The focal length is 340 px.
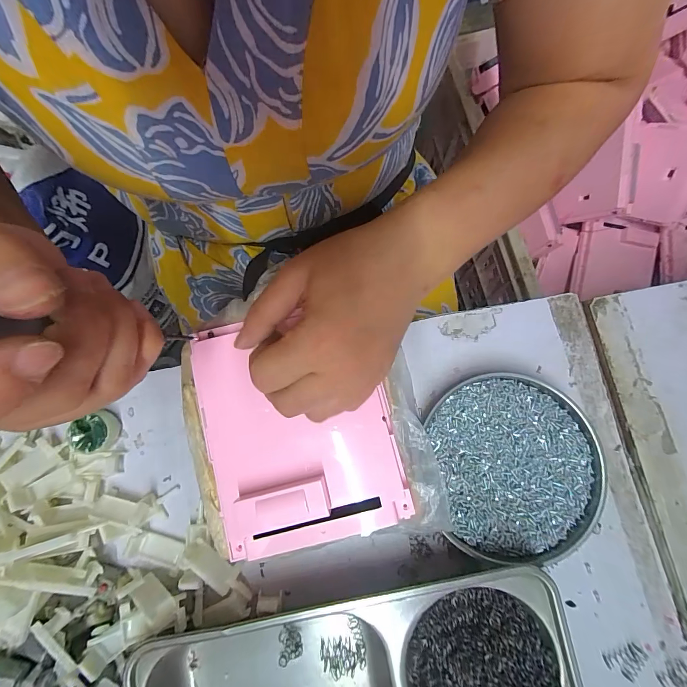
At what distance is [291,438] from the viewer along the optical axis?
9.16 inches

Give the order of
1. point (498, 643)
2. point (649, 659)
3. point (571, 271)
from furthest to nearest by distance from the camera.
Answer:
point (571, 271)
point (649, 659)
point (498, 643)

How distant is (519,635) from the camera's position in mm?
221

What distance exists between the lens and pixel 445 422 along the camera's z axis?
0.885ft

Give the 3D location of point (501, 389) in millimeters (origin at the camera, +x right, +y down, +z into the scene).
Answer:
(126, 36, 269)

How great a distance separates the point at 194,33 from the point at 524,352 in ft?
0.99

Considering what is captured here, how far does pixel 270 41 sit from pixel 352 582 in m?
0.34

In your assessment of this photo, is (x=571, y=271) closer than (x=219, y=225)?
No

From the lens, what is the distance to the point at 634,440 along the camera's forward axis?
26.9cm

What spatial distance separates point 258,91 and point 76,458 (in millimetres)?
303

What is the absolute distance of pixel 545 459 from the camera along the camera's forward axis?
0.26 m

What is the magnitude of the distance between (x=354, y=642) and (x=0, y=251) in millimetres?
306

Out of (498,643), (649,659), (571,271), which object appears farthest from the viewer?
(571,271)

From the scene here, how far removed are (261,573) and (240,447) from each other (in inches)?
4.54

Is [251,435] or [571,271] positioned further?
[571,271]

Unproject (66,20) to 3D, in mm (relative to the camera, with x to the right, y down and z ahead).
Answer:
(-108, -126, 132)

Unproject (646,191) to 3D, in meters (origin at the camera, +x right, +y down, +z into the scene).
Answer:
(0.463, -0.232, 0.516)

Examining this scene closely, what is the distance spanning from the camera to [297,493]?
209mm

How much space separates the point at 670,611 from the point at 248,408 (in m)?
0.35

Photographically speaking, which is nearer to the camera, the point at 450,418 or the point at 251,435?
the point at 251,435

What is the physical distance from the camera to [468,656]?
221 mm

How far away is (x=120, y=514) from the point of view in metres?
0.26

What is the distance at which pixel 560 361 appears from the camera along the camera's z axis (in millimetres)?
290
